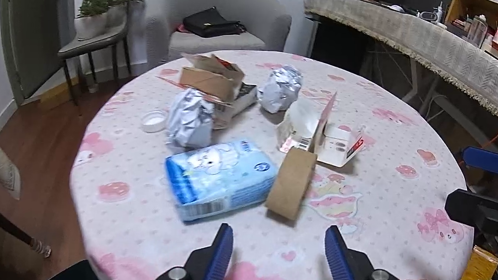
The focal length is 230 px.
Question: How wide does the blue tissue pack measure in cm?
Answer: 7.4

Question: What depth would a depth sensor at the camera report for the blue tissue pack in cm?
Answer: 15.1

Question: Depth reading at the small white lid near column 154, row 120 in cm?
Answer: 21.6

